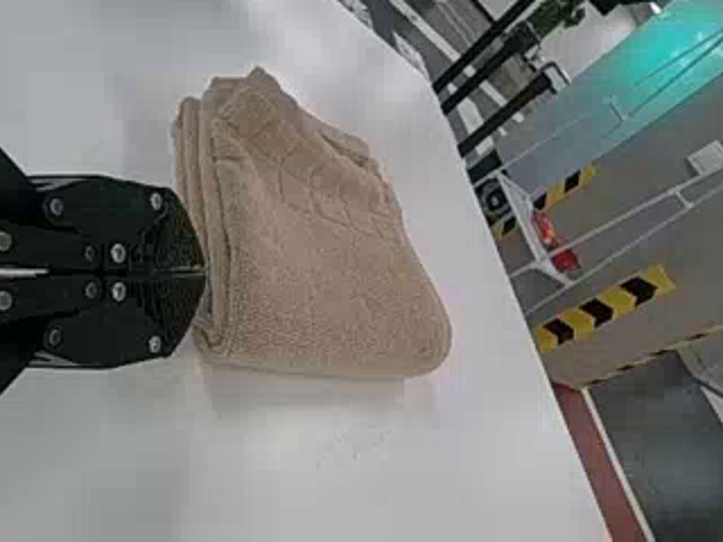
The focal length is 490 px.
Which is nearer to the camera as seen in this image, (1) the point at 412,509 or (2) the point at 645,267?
(1) the point at 412,509

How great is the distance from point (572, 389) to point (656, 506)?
2.693 ft

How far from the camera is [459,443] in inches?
15.10

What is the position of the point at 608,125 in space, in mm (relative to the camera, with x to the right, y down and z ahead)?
(1186, -700, 2320)

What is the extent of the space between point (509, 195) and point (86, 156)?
2.09 metres

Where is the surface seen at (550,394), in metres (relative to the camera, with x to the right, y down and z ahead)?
(0.206, 0.134, 0.531)

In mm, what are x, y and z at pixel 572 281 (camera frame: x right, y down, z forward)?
(925, 45, 2131)

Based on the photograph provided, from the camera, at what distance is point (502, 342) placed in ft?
1.72

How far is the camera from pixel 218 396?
26.0 centimetres

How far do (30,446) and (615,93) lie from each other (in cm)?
272.2

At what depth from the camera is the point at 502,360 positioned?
50.4cm

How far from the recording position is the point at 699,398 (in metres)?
5.21

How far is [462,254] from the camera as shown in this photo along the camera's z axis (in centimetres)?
58.0

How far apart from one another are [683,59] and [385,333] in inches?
99.75

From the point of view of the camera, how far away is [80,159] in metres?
0.27

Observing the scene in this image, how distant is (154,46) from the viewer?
378 mm

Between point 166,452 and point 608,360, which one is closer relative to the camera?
point 166,452

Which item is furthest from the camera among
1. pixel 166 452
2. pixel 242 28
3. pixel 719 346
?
pixel 719 346

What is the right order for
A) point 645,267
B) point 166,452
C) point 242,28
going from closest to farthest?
point 166,452
point 242,28
point 645,267

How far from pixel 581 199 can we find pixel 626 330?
0.65 m

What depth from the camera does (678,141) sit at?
81.80 inches

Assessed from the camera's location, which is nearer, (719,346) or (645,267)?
(645,267)

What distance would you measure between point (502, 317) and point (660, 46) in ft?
7.85
